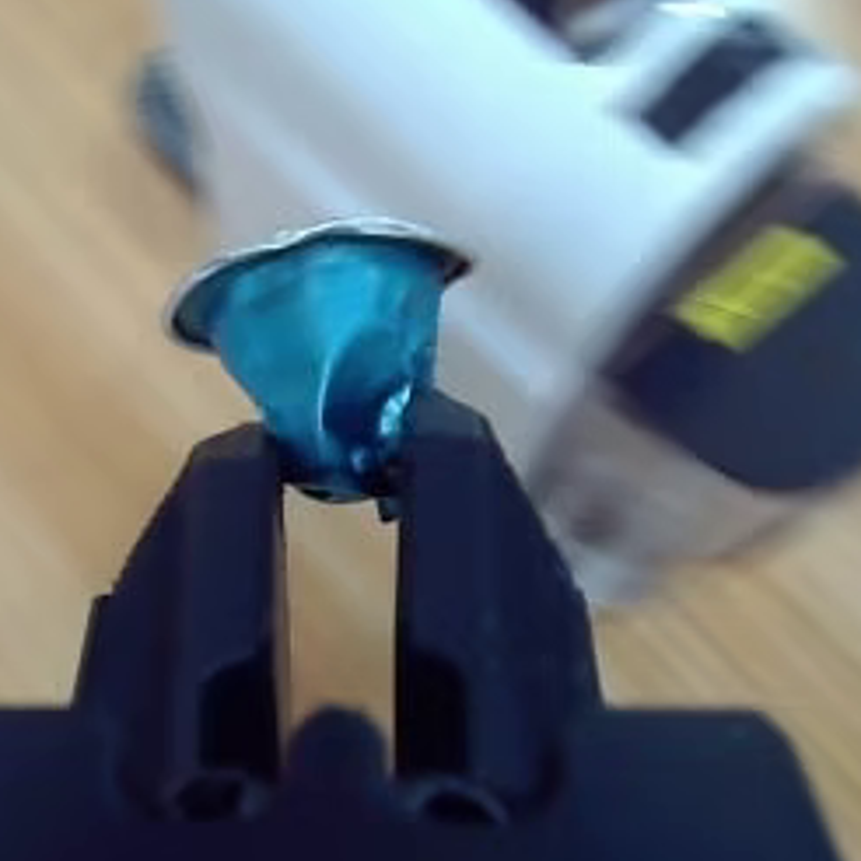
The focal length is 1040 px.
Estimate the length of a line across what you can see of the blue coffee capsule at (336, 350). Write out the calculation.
True span ≈ 3.1 cm
Opposite edges: (182, 291), (430, 387)
Span in pixels = √((430 − 182)² + (387 − 291)²) = 266 px
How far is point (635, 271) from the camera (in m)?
0.252
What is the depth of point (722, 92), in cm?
24.2
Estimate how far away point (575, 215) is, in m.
0.255
